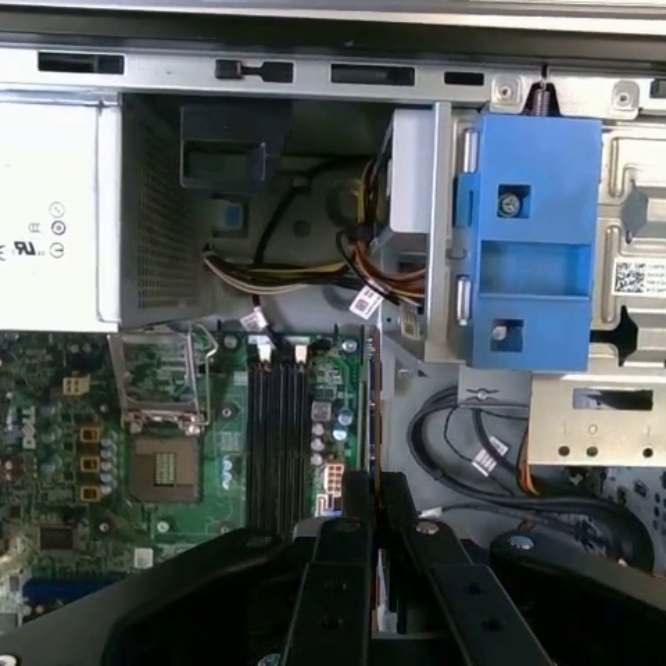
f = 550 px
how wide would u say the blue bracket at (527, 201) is Roughly 4.1 cm.
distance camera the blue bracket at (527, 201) Roughly 17.9 cm.
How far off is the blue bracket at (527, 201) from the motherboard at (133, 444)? Roughly 26.9 cm.
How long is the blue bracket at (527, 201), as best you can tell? Roughly 8.1 cm.
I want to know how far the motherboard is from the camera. Roughly 33.7 cm.
